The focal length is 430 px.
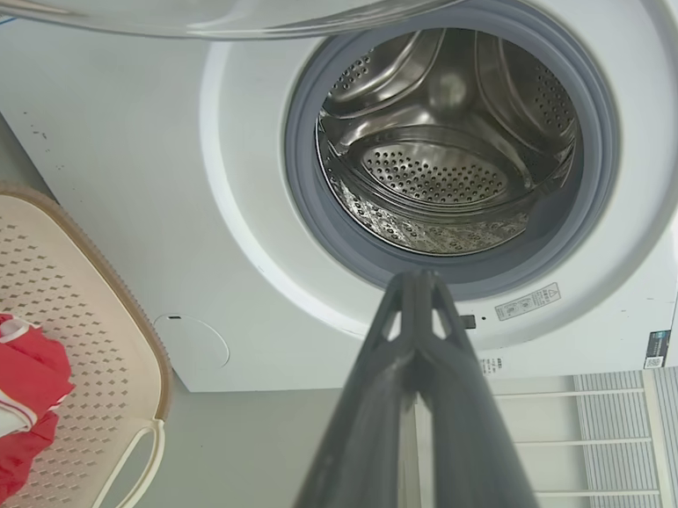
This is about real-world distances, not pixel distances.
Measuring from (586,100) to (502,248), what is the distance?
0.670 feet

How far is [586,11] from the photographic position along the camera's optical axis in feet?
1.092

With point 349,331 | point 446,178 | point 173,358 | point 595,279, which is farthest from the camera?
point 446,178

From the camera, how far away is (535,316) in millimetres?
506

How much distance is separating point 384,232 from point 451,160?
0.323m

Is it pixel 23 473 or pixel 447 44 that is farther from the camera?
pixel 447 44

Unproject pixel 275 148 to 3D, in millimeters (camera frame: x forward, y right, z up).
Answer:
(480, -65, 113)

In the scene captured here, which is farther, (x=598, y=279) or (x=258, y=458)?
(x=258, y=458)

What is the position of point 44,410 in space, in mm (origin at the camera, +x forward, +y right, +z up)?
(462, -280, -151)

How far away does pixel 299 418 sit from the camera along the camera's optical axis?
42.07 inches

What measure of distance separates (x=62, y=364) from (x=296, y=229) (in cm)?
27.9

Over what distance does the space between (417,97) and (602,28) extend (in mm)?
455

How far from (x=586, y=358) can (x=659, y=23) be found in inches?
14.94

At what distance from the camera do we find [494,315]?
0.522m

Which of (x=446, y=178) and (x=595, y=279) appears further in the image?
(x=446, y=178)

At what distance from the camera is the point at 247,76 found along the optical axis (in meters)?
0.445

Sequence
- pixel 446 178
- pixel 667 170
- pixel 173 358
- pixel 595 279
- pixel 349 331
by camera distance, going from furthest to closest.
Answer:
1. pixel 446 178
2. pixel 173 358
3. pixel 349 331
4. pixel 595 279
5. pixel 667 170

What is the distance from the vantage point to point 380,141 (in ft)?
2.753

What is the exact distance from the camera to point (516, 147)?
0.760m

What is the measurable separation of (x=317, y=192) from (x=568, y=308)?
33.0cm

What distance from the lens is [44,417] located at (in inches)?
19.14

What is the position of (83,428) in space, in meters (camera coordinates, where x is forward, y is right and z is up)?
(0.515, -0.274, -0.189)

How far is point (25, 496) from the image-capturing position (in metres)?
0.467
